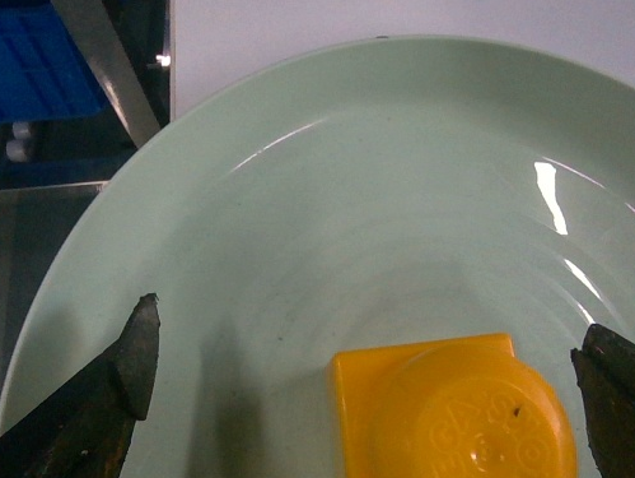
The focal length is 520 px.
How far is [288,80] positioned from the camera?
127mm

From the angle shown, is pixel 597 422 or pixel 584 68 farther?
pixel 584 68

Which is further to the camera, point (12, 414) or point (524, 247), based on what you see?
point (524, 247)

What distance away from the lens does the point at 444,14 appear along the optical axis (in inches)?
6.98

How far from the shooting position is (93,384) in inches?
3.12

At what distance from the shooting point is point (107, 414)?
81 millimetres

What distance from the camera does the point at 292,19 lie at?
6.79 inches

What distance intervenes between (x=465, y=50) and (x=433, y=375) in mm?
94

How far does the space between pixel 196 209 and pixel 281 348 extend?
1.59 inches

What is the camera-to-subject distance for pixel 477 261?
0.455 feet

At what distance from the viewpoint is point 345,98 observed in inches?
5.44

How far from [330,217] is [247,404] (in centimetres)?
5.2

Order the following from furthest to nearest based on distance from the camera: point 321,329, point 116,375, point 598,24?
1. point 598,24
2. point 321,329
3. point 116,375

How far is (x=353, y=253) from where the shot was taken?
137 millimetres

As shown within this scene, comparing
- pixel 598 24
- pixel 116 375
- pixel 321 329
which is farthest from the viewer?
pixel 598 24

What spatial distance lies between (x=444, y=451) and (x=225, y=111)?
0.086 meters

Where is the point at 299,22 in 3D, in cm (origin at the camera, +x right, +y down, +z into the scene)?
(-0.6, -7.4, 17.2)

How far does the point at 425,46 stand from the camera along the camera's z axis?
0.443 ft

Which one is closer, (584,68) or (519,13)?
(584,68)

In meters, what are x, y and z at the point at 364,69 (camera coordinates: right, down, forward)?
(0.012, -0.045, 0.135)

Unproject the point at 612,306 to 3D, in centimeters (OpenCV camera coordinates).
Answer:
(8.0, 1.8, 13.7)

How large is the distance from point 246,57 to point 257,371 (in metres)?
0.099

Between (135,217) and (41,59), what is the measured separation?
1.877 ft
